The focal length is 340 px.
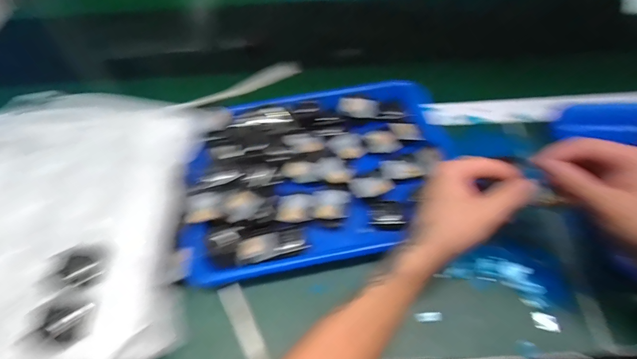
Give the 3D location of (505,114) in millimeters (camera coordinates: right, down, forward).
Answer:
(272, -94, 501)

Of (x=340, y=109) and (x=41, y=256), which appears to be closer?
(x=41, y=256)

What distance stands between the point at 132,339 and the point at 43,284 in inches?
3.75

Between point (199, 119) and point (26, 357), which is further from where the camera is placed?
point (199, 119)

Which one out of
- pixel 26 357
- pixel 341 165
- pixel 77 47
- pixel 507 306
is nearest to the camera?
pixel 26 357

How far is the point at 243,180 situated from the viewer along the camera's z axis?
42.5cm

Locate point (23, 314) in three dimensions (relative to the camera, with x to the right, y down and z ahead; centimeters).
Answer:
(-25.9, 11.8, 30.3)

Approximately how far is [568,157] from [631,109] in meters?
0.25

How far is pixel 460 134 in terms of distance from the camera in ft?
1.60

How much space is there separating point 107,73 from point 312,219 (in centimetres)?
83.4

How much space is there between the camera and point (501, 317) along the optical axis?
37.4 cm

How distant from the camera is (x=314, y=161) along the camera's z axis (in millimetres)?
458

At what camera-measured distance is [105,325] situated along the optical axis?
0.31 meters

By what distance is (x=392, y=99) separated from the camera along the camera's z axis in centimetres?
49.9

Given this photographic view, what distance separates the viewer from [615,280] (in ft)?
1.22

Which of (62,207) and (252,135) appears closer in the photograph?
(62,207)

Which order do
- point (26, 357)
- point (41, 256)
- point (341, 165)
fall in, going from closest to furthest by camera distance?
point (26, 357) → point (41, 256) → point (341, 165)

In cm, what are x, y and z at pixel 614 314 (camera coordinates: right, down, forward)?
(32.7, 14.8, 38.0)

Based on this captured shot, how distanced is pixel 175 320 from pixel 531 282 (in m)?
0.38

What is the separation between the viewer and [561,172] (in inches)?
12.32

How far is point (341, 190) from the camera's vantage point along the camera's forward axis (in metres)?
0.43

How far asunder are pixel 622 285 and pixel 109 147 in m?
0.58

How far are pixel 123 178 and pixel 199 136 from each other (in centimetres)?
10.7
